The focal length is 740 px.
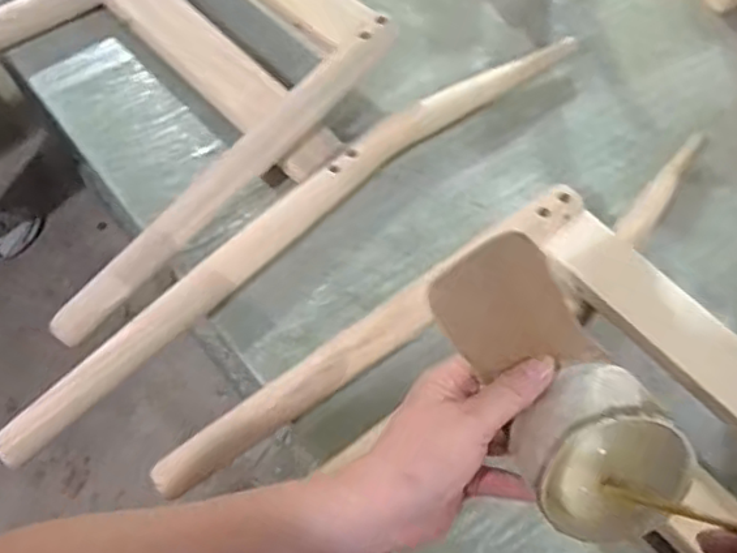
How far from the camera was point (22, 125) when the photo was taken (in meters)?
1.681

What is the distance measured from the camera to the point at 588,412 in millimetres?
368

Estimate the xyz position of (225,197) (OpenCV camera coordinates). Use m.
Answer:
(-0.127, -0.070, 0.654)

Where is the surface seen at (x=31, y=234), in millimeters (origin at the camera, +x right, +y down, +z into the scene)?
(-718, -91, 1549)

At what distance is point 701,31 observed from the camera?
34.32 inches

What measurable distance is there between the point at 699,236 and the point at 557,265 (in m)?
0.184

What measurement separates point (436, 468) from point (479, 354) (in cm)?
7.0

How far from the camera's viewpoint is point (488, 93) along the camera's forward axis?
781 millimetres

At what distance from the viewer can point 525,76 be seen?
2.624ft

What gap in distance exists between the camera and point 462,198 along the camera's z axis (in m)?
0.738

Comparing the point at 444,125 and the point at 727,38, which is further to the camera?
the point at 727,38

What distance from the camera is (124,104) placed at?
745 millimetres

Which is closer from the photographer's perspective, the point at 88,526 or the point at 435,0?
the point at 88,526

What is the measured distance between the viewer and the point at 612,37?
851 millimetres

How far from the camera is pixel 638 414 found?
371mm

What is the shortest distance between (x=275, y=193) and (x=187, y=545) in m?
0.416

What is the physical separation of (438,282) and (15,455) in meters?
0.364

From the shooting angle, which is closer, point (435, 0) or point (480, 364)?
point (480, 364)

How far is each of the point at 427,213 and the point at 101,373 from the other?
0.337m

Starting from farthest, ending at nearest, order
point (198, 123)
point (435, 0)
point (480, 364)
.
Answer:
1. point (435, 0)
2. point (198, 123)
3. point (480, 364)

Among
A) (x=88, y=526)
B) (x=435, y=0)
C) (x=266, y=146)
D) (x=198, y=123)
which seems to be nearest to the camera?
(x=88, y=526)

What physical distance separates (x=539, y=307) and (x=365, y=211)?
0.348 m

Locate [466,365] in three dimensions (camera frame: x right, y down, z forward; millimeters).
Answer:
(52, 48, 400)
